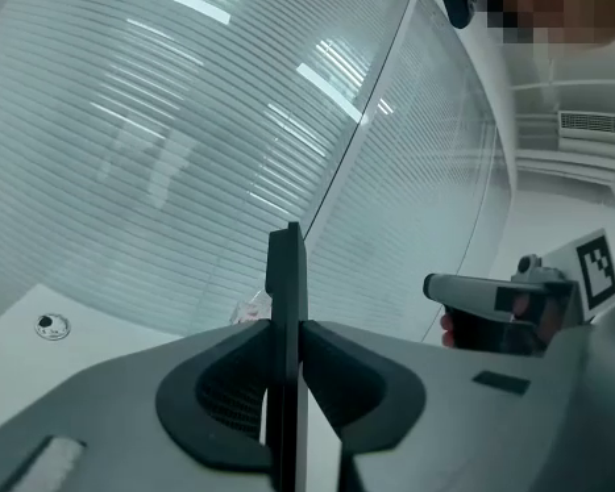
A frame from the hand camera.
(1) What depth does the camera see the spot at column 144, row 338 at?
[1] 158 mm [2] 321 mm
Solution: [2]
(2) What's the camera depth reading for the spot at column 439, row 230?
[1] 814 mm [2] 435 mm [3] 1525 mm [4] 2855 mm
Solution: [1]
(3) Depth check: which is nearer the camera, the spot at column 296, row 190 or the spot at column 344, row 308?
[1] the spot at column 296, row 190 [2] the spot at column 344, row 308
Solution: [1]
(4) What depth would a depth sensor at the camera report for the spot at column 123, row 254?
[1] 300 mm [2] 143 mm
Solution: [1]
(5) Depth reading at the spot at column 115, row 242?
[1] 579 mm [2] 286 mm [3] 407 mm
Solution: [2]
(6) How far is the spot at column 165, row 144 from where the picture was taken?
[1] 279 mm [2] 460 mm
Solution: [1]
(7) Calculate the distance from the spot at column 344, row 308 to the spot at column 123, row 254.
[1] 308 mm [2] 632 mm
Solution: [2]
